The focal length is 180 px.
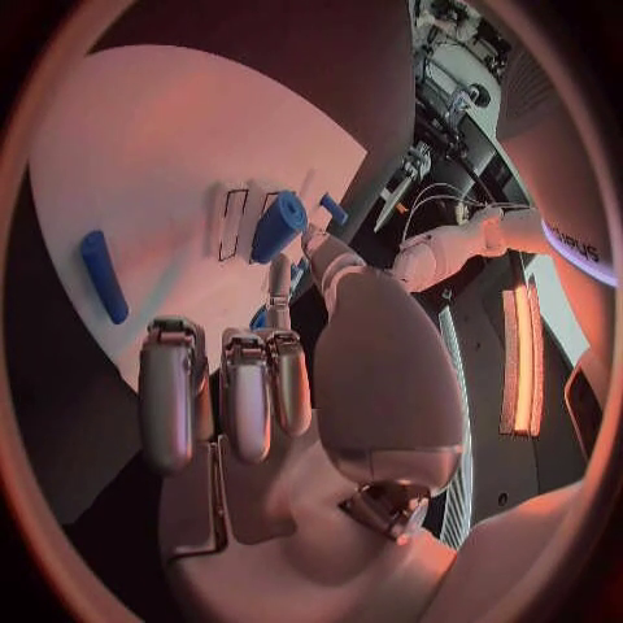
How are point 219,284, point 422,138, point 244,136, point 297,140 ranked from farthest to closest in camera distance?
point 422,138 → point 219,284 → point 297,140 → point 244,136

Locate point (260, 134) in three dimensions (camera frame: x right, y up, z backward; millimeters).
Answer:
(-34, 103, -99)

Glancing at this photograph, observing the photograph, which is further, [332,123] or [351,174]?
[351,174]

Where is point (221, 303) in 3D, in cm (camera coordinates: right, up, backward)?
(-10.7, 0.8, -20.2)

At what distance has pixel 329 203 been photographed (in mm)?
229

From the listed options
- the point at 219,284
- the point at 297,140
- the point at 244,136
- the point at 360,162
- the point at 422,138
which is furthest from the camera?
the point at 422,138

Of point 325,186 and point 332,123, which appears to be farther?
point 325,186

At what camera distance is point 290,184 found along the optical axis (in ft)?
0.541

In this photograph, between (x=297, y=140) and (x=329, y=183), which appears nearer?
(x=297, y=140)

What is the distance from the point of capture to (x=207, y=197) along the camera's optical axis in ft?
0.331

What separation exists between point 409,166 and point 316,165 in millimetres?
1618

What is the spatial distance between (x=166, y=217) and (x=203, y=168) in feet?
0.111

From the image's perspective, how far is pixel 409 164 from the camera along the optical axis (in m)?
1.174

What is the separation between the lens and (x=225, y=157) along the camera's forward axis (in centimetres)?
9.2

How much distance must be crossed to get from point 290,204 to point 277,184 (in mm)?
35

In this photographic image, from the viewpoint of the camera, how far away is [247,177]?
118mm

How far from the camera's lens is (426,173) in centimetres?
109.5

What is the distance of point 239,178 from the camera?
11.3cm

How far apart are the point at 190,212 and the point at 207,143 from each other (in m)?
0.039

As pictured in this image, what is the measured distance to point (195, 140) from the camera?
68 mm

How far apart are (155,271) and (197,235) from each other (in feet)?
0.130

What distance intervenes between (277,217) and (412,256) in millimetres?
347

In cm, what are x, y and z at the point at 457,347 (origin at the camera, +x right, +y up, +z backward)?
(206.3, -39.3, -184.5)
